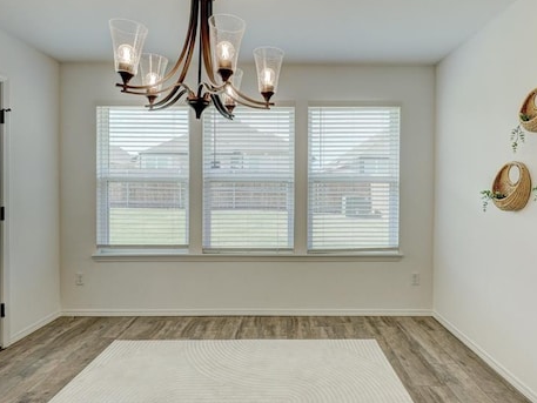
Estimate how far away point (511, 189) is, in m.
2.41
